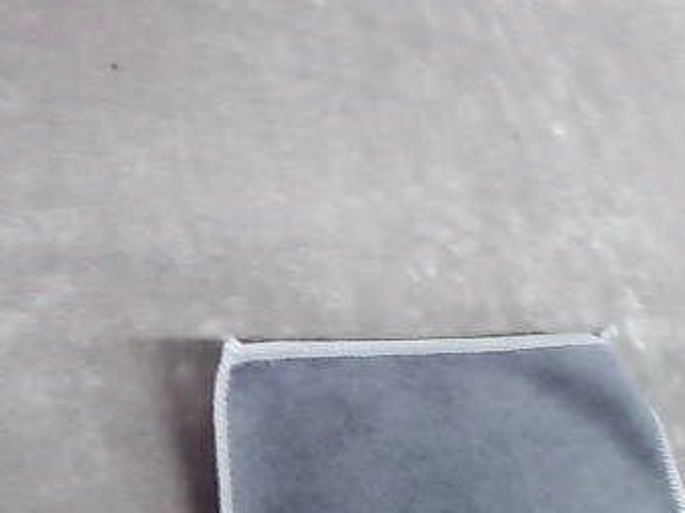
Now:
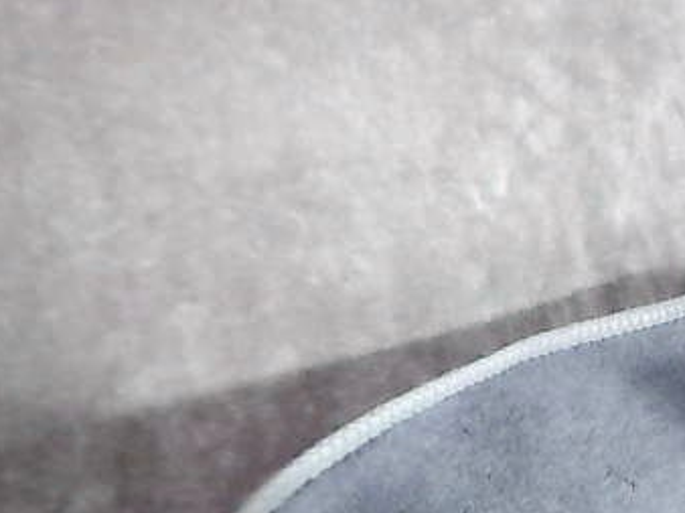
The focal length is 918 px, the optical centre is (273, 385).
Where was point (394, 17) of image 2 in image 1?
[353, 183]
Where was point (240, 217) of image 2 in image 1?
[262, 264]
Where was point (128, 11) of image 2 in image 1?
[205, 175]
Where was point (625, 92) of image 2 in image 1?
[529, 230]
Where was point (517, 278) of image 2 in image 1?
[445, 318]
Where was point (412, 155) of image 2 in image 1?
[366, 247]
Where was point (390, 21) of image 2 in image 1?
[350, 185]
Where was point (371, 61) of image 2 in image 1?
[339, 202]
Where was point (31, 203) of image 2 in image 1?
[158, 245]
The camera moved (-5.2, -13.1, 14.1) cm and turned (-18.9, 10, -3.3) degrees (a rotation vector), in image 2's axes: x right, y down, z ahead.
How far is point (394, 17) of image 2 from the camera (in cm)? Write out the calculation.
Match in image 1: (353, 183)
Lens distortion: small
With the camera's turn undone = (353, 183) rotated by (18.9, -10, 3.3) degrees = (214, -172)
Disparity in y = -172 - 17 = -189 px
Pixels from centre = -172 - 385 = -557 px
Depth = (focal length * move down - pixels from centre * move ahead) / disparity = (918 * (-13.1) - (-557) * 14.1) / (-189) = (-12025.8 - (-7853.7)) / (-189) = -4172.1 / (-189) = 22.1 cm
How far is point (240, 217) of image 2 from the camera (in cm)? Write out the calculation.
Match in image 1: (262, 264)
Lens distortion: small
With the camera's turn undone = (262, 264) rotated by (18.9, -10, 3.3) degrees = (106, -83)
Disparity in y = -83 - 217 = -300 px
Pixels from centre = -83 - 385 = -468 px
Depth = (focal length * move down - pixels from centre * move ahead) / disparity = (918 * (-13.1) - (-468) * 14.1) / (-300) = (-12025.8 - (-6598.8)) / (-300) = -5427 / (-300) = 18.1 cm
